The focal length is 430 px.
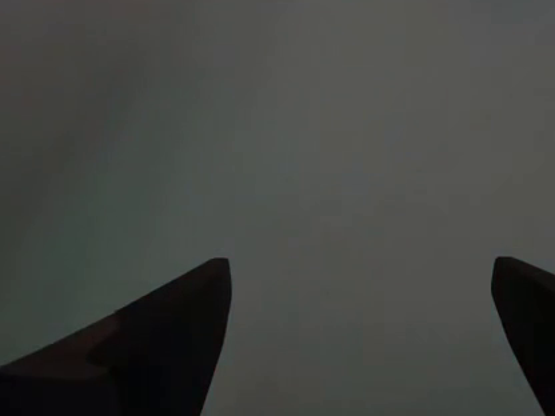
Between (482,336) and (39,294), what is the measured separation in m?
0.167

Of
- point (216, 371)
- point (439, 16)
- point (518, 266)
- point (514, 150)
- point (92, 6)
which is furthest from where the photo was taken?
point (92, 6)

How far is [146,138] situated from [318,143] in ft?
0.265

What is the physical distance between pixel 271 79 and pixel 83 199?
0.103 meters

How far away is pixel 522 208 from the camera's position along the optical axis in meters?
0.166

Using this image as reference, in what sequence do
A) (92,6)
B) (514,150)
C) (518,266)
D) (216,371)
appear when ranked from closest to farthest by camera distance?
(518,266)
(216,371)
(514,150)
(92,6)

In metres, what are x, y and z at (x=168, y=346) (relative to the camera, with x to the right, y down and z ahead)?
(-0.018, 0.024, 0.077)

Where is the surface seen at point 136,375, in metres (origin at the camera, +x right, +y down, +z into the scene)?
(-0.021, 0.025, 0.067)

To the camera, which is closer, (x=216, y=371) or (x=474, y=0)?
(x=216, y=371)

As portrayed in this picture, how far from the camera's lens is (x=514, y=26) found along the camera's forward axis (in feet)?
0.705

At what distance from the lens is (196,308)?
8.7 centimetres

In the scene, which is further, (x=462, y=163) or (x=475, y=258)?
(x=462, y=163)

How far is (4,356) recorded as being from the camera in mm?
166

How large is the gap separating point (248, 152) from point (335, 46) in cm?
7.9

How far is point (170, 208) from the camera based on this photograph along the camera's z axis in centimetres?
18.8

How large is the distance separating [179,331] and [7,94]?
212 millimetres

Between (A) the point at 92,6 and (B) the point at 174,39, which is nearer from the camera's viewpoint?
(B) the point at 174,39

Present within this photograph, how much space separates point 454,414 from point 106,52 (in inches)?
9.36

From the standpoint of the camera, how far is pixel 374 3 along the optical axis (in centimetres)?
23.7

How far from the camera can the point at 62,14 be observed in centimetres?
26.3

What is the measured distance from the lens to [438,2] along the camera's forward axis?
0.231 metres

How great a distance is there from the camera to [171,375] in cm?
7.8

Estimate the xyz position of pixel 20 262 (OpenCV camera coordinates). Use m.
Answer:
(-0.103, 0.022, 0.185)
